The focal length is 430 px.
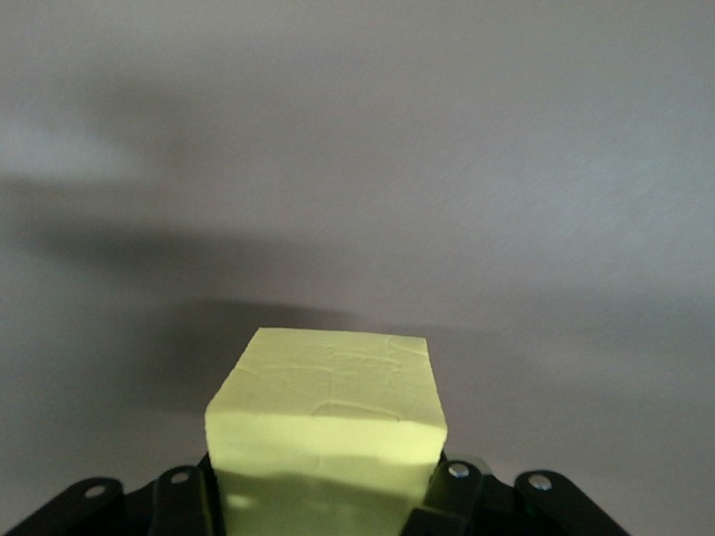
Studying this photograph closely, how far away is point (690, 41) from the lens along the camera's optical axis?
0.756 feet

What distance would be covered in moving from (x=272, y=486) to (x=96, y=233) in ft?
0.716

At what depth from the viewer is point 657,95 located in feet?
0.769

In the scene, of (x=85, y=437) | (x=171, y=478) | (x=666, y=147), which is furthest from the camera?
(x=85, y=437)

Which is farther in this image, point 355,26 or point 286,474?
point 355,26

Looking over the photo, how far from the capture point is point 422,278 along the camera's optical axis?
255 mm

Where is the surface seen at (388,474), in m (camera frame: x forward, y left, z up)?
(0.114, -0.007, -0.054)

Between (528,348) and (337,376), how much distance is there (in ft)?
0.543

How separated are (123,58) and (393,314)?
219 millimetres

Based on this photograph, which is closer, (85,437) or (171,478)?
(171,478)

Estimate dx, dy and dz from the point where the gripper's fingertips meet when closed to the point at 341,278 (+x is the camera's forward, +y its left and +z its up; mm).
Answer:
(94, 0, 55)

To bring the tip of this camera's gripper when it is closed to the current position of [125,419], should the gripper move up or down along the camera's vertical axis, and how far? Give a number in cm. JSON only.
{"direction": "down", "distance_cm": 3.7}

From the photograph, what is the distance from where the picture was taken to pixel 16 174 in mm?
263

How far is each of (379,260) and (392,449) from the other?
0.499 feet

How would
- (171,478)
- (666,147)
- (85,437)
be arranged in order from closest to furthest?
(171,478) < (666,147) < (85,437)

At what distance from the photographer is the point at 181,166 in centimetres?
25.6

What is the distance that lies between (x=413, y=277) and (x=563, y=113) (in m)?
0.124

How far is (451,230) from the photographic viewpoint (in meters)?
0.250

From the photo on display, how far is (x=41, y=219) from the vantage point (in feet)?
0.870

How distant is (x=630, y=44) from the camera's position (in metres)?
0.232

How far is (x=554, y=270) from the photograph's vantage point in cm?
24.9

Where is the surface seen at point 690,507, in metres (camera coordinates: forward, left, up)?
(0.259, -0.199, -0.143)

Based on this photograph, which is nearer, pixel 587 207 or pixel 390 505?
pixel 390 505

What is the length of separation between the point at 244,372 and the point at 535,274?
0.184 m

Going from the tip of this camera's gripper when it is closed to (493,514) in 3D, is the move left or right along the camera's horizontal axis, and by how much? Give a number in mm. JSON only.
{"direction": "right", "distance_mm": 43}

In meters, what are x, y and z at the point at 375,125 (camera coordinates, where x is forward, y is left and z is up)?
(0.246, -0.009, 0.082)

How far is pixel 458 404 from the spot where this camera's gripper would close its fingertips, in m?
0.123
